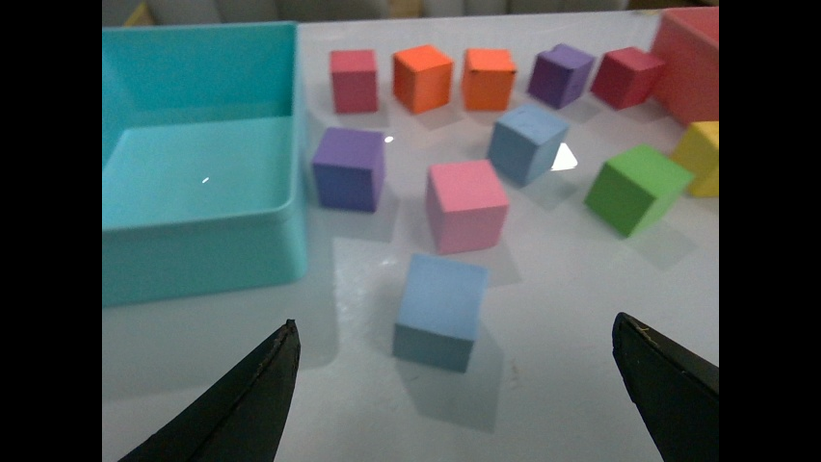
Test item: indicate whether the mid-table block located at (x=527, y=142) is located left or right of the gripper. right
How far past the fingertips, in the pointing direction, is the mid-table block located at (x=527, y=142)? 31.3 cm
